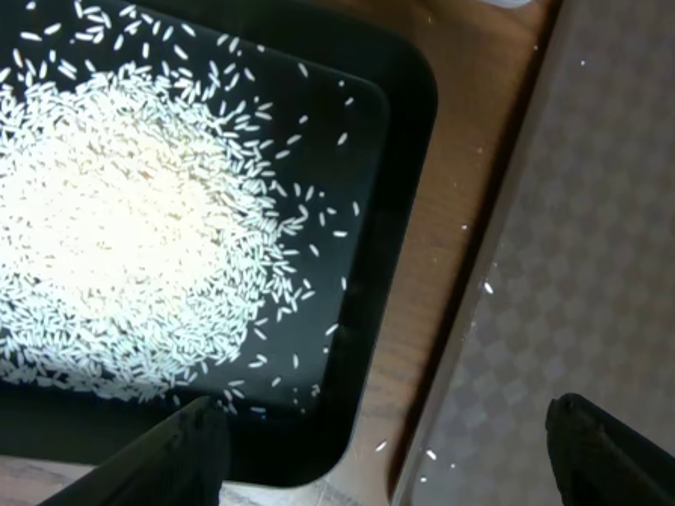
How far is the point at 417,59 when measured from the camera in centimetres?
18.9

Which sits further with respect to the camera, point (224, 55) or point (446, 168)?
point (446, 168)

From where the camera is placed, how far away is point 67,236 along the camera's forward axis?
0.712 feet

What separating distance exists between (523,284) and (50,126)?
0.745 feet

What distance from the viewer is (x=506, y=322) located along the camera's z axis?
248mm

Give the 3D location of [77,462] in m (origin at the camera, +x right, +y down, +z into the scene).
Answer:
(-0.097, 0.079, 0.194)

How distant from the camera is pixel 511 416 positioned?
0.837 feet

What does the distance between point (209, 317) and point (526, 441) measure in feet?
0.586

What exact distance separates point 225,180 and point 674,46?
0.792 ft

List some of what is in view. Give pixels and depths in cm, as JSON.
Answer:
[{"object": "black tray", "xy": [381, 278], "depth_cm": 21.5}, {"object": "brown tray", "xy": [653, 203], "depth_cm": 25.1}]

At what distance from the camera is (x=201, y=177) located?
0.221 m

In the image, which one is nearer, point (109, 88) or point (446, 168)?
point (109, 88)

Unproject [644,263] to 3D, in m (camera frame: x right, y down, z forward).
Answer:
(0.169, 0.006, 0.255)

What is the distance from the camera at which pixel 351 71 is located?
0.220 metres

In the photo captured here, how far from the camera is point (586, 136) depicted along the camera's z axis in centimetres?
24.2

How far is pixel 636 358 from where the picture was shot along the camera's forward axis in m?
0.261

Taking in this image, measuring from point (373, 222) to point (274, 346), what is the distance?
74 millimetres
